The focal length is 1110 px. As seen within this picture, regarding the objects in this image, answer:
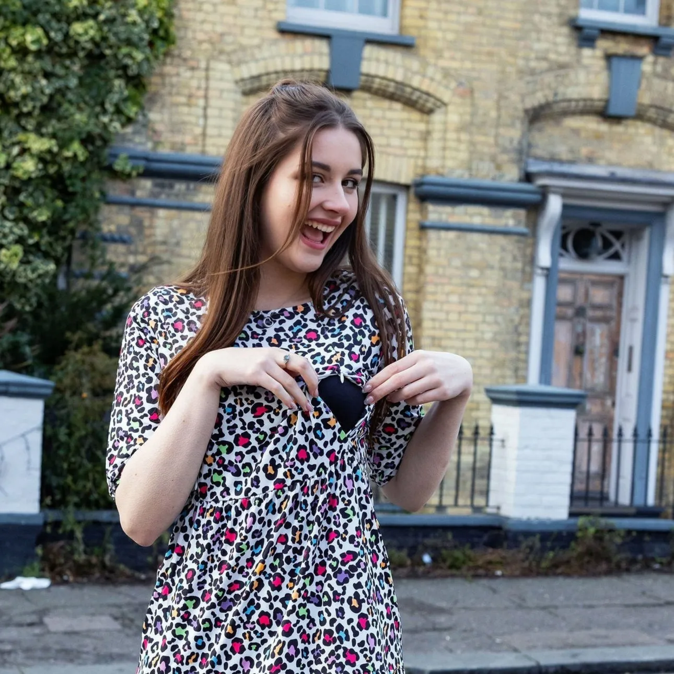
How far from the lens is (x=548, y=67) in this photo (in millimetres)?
10789

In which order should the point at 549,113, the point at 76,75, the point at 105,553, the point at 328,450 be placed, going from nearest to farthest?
the point at 328,450 < the point at 105,553 < the point at 76,75 < the point at 549,113

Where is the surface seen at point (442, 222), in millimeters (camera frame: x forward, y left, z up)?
(10547, -1002, 1086)

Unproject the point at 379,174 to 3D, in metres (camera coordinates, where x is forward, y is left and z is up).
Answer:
(10.63, -0.40, 1.56)

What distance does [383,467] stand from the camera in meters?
2.27

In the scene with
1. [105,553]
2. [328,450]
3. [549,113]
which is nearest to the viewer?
[328,450]

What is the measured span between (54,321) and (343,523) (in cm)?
702

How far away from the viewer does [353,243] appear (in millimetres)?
2184

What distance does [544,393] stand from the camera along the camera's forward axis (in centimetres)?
884

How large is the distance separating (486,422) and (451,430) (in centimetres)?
860

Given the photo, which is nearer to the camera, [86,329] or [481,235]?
[86,329]

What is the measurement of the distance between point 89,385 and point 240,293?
240 inches

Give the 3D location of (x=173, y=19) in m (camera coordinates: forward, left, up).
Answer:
(9.66, 1.43, 2.77)

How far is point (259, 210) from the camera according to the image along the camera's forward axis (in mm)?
2068

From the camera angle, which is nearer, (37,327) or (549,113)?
(37,327)

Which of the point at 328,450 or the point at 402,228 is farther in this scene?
the point at 402,228

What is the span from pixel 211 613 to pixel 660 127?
34.1ft

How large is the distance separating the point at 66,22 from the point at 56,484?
3.88m

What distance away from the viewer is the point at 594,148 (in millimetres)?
11102

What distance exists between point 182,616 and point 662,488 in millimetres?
10107

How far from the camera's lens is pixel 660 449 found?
1142cm

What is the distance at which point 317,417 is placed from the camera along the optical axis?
78.4 inches

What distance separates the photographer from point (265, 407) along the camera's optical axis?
198cm
